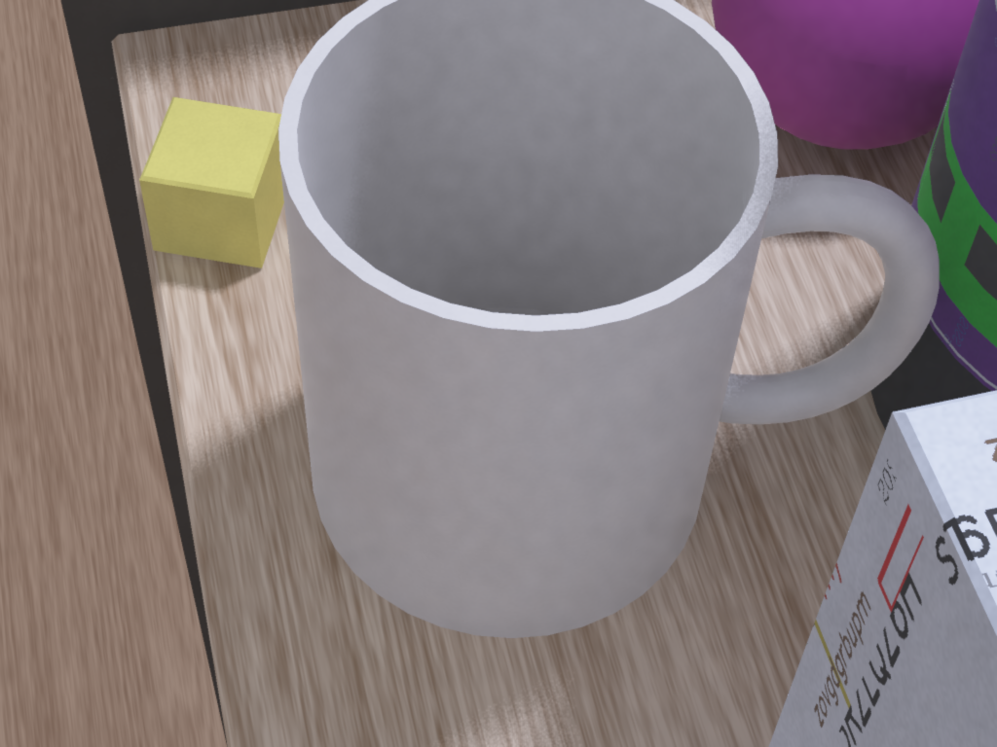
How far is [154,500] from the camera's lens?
47.08 inches

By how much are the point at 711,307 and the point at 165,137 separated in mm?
157

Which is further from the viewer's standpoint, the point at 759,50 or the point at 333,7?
the point at 333,7

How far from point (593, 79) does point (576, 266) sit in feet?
0.182

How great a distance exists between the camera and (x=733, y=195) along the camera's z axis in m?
0.322

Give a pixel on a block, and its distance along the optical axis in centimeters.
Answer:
(214, 182), 39.1 centimeters

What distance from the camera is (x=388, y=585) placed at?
35.6cm

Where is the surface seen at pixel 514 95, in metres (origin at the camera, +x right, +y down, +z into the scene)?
(0.003, -0.053, 0.346)

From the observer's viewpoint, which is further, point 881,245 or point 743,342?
point 743,342

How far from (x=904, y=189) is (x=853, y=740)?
259 mm

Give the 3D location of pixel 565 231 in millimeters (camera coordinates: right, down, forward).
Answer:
(14, -30, 376)

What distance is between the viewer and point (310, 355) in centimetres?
32.1

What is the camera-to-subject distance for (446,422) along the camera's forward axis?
299 millimetres

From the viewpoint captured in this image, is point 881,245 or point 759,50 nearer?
point 881,245

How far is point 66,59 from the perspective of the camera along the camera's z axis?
1.428 metres

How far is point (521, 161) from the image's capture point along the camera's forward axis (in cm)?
36.1

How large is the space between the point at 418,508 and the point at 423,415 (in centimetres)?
3.0

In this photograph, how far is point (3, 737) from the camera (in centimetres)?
109.5
